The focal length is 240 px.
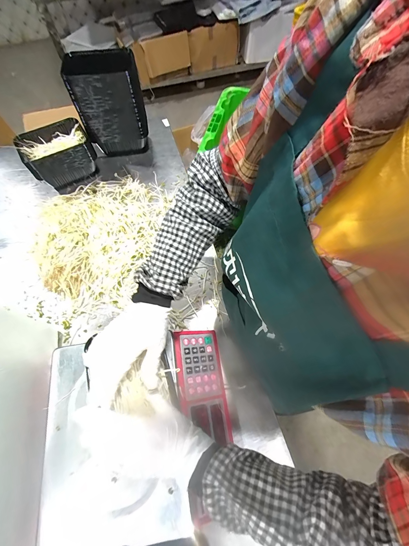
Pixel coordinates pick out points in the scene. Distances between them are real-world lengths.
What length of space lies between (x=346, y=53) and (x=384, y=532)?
0.381 metres

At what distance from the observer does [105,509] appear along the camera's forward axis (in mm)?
357

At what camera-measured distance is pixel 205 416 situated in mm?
454

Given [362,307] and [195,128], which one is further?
[195,128]

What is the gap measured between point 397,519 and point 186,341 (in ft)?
1.185

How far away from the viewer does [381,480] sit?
225 millimetres

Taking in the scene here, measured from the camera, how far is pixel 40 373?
46.9 cm

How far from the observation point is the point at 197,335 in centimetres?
51.2

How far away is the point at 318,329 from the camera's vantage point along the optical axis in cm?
20.8

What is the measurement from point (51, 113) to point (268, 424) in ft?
5.866

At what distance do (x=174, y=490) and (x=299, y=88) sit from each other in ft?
1.702

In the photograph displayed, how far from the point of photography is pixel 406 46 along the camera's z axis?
0.382 feet

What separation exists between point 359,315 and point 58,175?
0.859 metres

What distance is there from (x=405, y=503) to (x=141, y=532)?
1.141ft

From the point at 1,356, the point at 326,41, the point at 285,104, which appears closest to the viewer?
the point at 326,41

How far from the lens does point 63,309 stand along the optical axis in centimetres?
60.7

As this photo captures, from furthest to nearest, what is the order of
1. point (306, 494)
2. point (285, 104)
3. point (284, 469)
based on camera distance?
point (284, 469) > point (306, 494) > point (285, 104)

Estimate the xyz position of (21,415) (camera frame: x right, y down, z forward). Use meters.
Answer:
(-0.305, 0.237, 0.408)

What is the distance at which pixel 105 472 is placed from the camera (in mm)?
373

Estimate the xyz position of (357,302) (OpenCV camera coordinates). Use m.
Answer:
(0.112, 0.021, 0.180)

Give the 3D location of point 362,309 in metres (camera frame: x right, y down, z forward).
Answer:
(0.115, 0.027, 0.178)

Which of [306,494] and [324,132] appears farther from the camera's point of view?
[306,494]

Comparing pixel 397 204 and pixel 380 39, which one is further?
pixel 397 204
